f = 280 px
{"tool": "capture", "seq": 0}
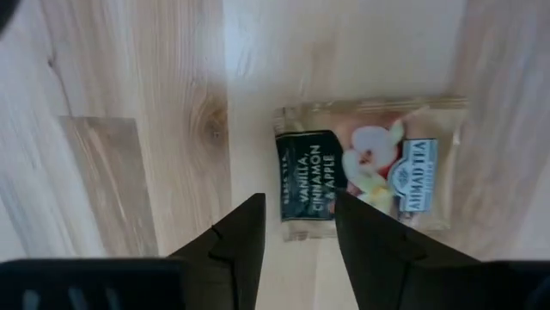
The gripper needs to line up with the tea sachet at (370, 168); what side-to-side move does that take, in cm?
Right by 3.0 centimeters
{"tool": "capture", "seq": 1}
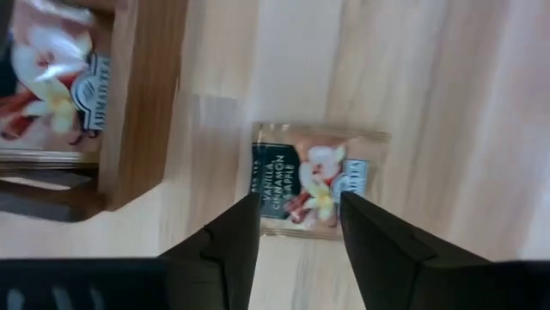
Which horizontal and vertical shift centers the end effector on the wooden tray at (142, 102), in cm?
Left by 7.1 centimeters, up by 3.6 centimeters
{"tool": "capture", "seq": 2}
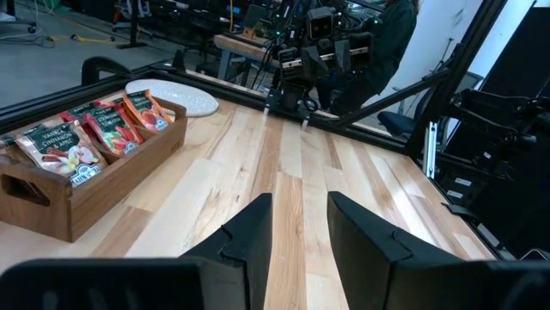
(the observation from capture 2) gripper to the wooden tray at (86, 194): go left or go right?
Left
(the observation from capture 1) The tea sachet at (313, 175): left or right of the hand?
Right
